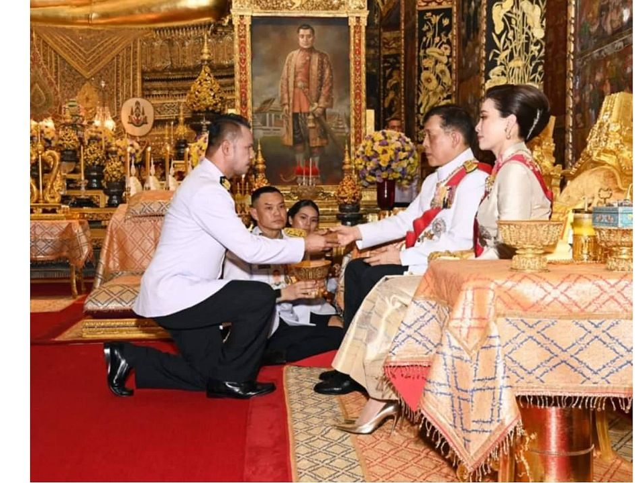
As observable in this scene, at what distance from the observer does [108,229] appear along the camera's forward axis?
5978mm

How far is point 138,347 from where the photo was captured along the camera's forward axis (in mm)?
3746

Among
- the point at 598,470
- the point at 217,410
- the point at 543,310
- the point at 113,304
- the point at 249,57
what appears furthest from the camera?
the point at 249,57

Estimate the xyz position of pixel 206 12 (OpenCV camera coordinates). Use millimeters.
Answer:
(-1894, -3772, 11643)

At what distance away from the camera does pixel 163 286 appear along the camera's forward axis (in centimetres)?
360

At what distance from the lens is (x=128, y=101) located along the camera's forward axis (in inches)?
466

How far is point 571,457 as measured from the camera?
2166 millimetres

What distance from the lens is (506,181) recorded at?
2651mm

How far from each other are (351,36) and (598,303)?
7167 mm

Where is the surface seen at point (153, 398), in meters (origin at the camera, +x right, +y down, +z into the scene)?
(-0.86, 0.81, 3.62)

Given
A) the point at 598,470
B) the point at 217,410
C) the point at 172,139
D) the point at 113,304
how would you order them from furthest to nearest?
the point at 172,139, the point at 113,304, the point at 217,410, the point at 598,470

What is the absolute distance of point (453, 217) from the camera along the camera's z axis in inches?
132

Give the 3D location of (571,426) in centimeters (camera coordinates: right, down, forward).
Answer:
(77, 57, 218)

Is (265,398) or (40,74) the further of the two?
(40,74)

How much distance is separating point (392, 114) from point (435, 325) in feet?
33.2

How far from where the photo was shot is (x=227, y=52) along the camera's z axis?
461 inches

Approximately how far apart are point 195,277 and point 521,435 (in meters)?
1.99

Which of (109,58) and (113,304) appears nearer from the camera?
(113,304)

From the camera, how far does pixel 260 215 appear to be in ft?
15.1

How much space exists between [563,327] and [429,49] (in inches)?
335

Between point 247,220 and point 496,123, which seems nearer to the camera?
point 496,123

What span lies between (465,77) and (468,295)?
21.5ft

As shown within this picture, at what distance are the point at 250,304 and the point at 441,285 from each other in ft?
5.00
